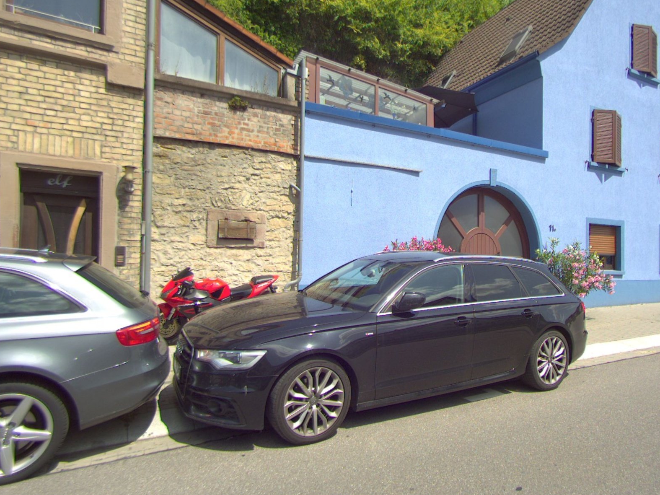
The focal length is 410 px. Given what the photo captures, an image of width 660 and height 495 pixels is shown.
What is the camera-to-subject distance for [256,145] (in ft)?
23.9

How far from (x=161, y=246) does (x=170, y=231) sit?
0.26 m

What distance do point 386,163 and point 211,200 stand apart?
3524 millimetres

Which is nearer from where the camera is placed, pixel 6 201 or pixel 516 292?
pixel 516 292

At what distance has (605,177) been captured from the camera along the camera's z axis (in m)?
11.6

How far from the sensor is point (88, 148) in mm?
5740

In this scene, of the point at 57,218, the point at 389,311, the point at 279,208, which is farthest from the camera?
the point at 279,208

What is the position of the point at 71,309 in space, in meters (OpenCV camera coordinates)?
(-1.81, 0.42, 3.00)

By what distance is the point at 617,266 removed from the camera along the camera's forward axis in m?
11.8

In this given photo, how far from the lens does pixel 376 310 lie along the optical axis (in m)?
3.58

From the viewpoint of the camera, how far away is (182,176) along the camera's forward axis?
6764 mm

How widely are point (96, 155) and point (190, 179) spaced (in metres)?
1.39

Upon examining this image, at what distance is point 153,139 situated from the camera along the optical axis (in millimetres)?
6636

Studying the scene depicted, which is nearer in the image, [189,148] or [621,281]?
[189,148]

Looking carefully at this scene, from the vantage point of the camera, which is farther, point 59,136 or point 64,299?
point 59,136

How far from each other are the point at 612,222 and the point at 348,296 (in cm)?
1042

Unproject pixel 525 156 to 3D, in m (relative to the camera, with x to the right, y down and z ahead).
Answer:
(4.96, -2.20, 10.19)

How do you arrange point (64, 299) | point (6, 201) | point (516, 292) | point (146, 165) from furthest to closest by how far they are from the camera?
point (146, 165), point (6, 201), point (516, 292), point (64, 299)

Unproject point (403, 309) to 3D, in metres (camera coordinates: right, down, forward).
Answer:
(0.67, 0.54, 3.67)

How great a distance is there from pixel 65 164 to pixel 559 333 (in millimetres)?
6517

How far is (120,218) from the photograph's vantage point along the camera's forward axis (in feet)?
19.5

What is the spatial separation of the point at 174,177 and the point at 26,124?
192cm

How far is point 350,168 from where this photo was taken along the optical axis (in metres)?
7.94
